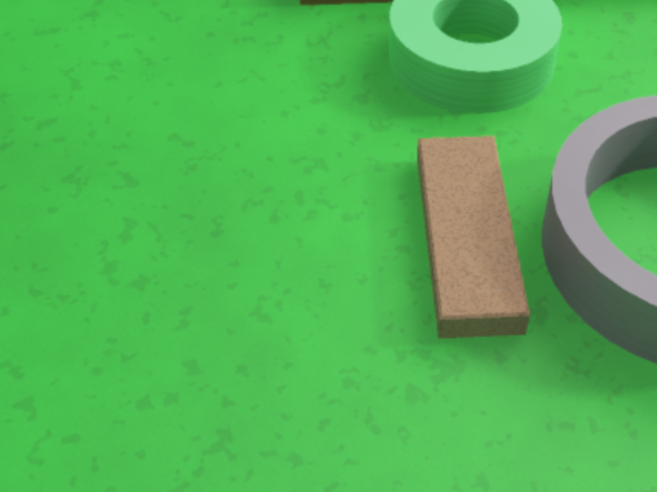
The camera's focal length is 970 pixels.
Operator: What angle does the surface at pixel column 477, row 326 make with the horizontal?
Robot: 90 deg.
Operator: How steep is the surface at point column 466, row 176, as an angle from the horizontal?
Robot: 0 deg.
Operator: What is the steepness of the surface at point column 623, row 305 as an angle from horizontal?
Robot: 90 deg.
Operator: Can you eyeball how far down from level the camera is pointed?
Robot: 49 deg.
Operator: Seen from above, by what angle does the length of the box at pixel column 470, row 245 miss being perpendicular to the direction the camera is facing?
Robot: 89 deg.
